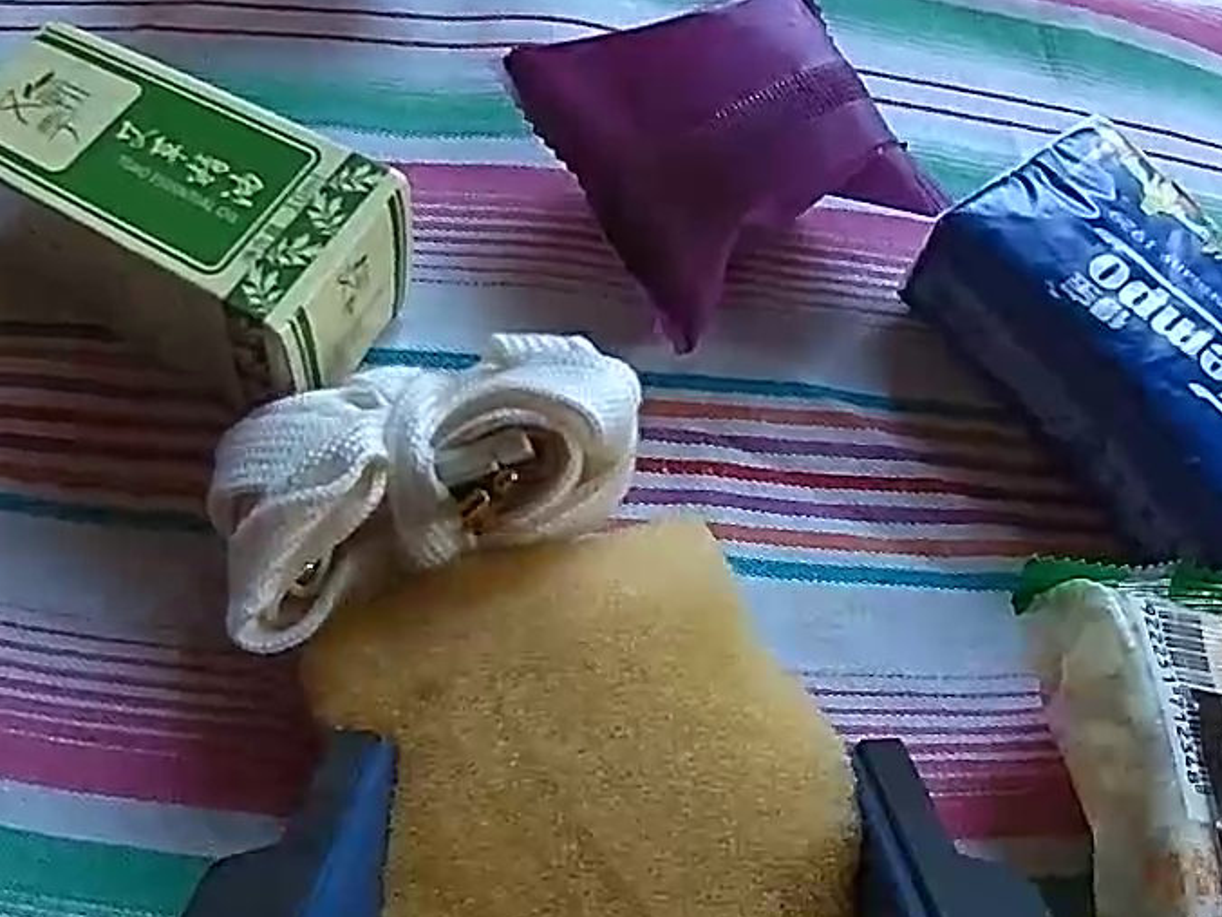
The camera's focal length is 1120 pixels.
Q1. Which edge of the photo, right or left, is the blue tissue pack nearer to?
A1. right

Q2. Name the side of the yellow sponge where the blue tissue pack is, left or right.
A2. right

